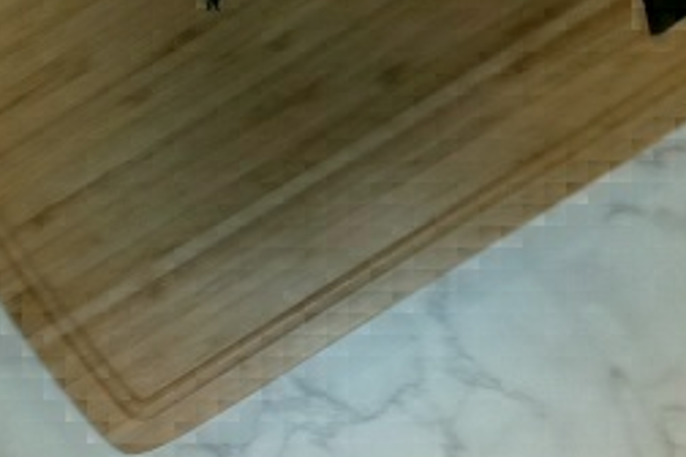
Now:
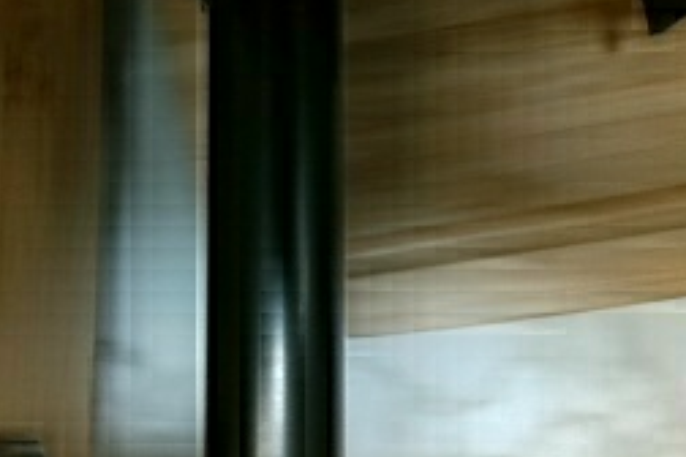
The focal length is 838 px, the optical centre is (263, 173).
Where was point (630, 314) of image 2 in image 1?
[292, 373]
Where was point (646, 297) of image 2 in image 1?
[290, 366]
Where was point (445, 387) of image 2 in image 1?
[225, 443]
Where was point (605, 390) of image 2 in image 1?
[295, 413]
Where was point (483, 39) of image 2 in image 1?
[176, 277]
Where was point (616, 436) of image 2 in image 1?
[307, 432]
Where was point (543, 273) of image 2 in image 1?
[242, 374]
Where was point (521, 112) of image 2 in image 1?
[205, 304]
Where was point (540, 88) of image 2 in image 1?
[209, 290]
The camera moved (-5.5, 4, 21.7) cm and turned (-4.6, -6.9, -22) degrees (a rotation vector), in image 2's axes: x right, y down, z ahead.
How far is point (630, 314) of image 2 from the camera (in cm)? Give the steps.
In image 1: (292, 373)
Lens distortion: small
Without the rotation = (292, 373) rotated by (4.6, 6.9, 22) degrees = (326, 321)
Shift in x = 326 - 630 = -304 px
Pixels from centre = 326 - 263 = 63 px
Depth = (focal length * move right - pixels from centre * move ahead) / shift = (838 * (-5.5) - 63 * 21.7) / (-304) = (-4609 - 1367.1) / (-304) = -5976.1 / (-304) = 19.7 cm
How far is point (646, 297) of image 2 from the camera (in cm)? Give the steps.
In image 1: (290, 366)
Lens distortion: small
Without the rotation = (290, 366) rotated by (4.6, 6.9, 22) degrees = (327, 314)
Shift in x = 327 - 646 = -319 px
Pixels from centre = 327 - 263 = 64 px
Depth = (focal length * move right - pixels from centre * move ahead) / shift = (838 * (-5.5) - 64 * 21.7) / (-319) = (-4609 - 1388.8) / (-319) = -5997.8 / (-319) = 18.8 cm
